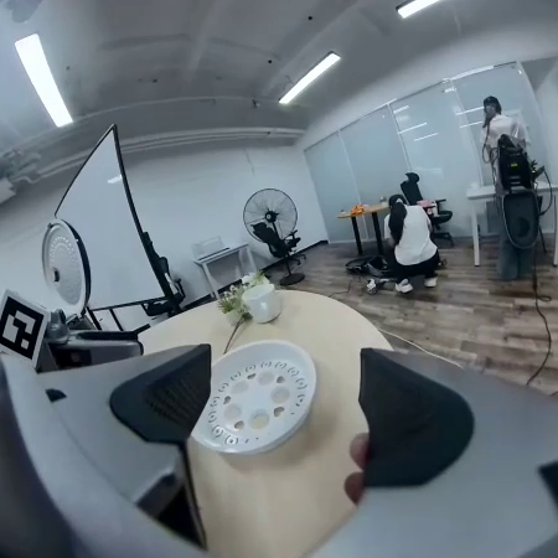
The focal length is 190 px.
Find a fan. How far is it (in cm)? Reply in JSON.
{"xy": [270, 206], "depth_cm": 261.2}
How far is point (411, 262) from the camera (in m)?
1.456
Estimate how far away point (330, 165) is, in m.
3.729
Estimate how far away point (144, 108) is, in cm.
217.5
